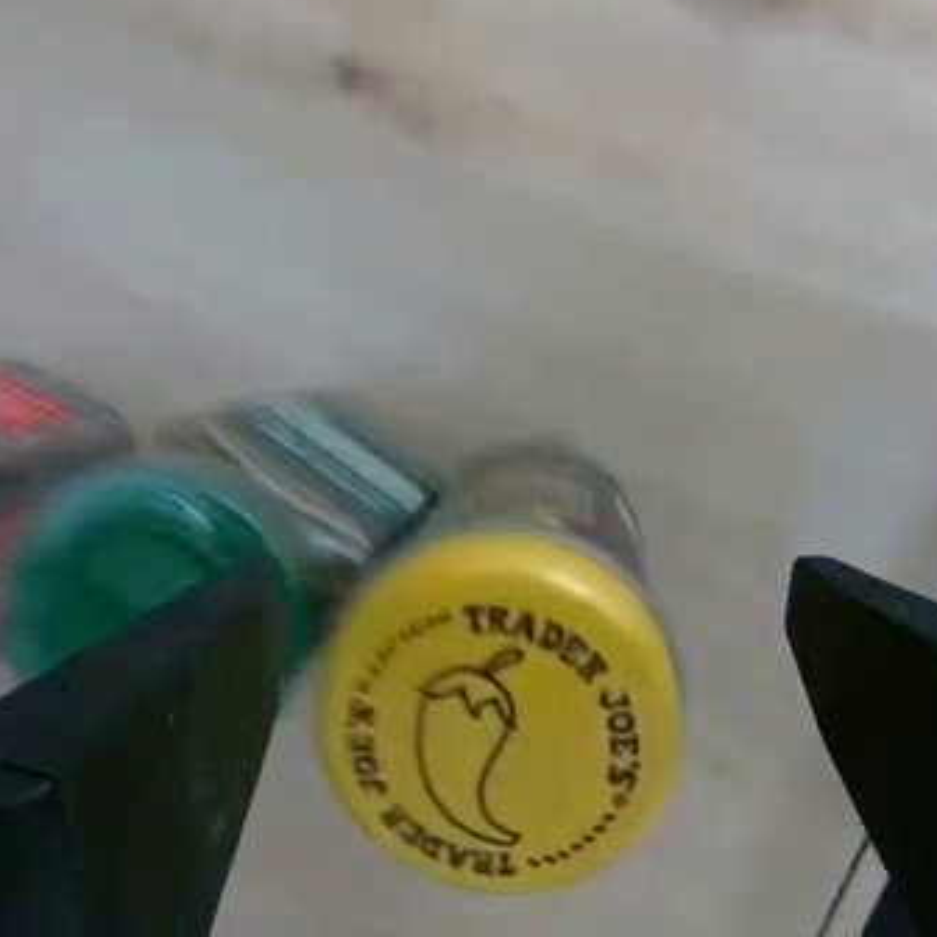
which way from the gripper is the green lid in the image, left or right?

left

Does a forward translation of 5 cm leave the gripper's fingertips short of the point level with the green lid? (Y/N)

N

Compared with the green lid, is the yellow-topped jar on the right or the left in the picture?

right

Given the green lid, is the yellow-topped jar down or up from it in the picture?

down

